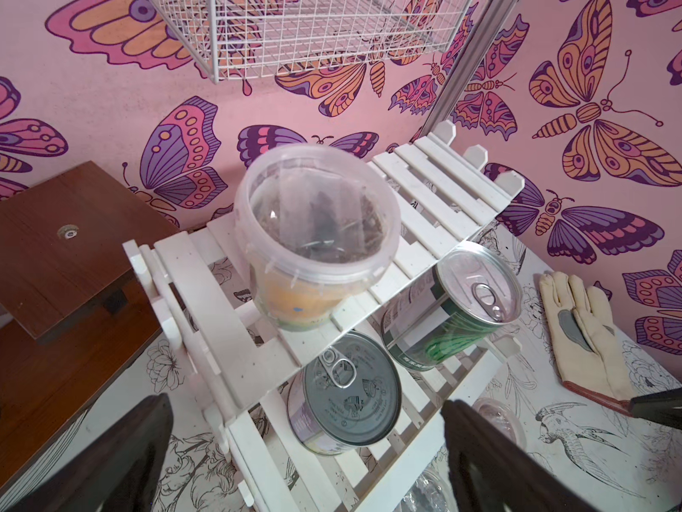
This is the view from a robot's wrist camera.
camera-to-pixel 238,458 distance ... 229 millimeters.
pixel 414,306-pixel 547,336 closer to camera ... Pixel 414,306.
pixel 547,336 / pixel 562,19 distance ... 540 millimeters.
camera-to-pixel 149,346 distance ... 367 millimeters.
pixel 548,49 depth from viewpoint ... 597 millimeters.
